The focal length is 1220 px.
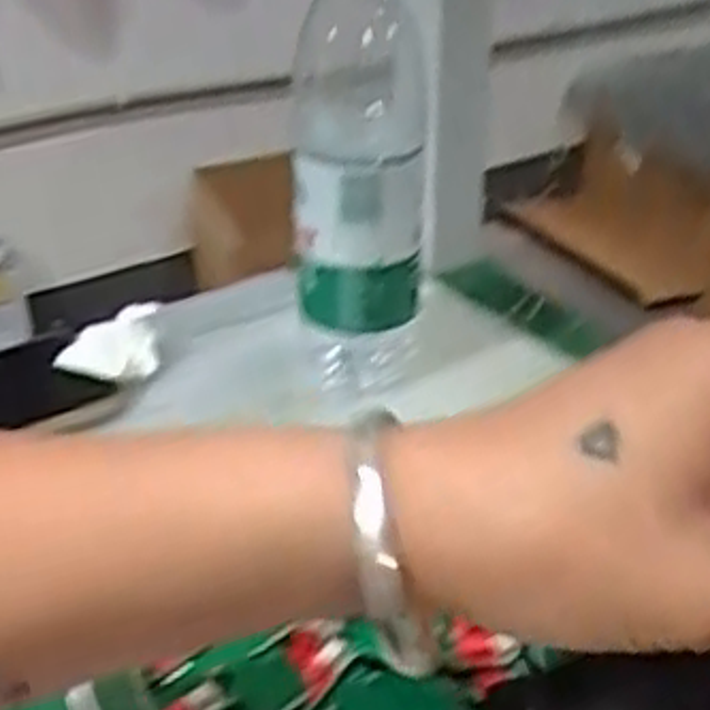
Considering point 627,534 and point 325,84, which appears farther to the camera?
point 325,84

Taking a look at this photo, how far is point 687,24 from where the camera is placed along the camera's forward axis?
2448mm

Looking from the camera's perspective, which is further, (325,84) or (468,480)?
(325,84)

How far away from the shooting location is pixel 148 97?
2021mm

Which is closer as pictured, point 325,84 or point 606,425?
point 606,425

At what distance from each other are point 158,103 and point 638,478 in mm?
1901

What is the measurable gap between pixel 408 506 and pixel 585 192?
2526 millimetres

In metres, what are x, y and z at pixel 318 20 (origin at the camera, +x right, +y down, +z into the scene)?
(-0.016, -0.152, 0.555)

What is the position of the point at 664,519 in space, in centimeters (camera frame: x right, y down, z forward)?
(6.0, 3.2, 23.5)

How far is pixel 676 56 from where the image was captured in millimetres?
2444

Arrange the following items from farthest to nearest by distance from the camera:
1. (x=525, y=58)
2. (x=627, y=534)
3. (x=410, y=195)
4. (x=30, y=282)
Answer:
(x=525, y=58) > (x=30, y=282) > (x=410, y=195) > (x=627, y=534)

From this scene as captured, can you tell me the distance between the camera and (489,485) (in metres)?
0.241

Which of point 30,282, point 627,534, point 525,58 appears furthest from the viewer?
point 525,58

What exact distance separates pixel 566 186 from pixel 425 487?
255.6cm

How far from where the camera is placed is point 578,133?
2.564 metres

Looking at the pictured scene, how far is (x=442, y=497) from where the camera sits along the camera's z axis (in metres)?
0.242

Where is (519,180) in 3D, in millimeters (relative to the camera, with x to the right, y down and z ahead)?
(360, -384, 2673)

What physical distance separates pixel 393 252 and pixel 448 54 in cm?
16.0

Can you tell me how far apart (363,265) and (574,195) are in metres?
2.212

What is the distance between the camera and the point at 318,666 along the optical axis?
15.05 inches

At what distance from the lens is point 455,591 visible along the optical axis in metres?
0.240

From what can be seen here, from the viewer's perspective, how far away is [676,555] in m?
0.234

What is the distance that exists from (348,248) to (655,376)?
13.56 inches
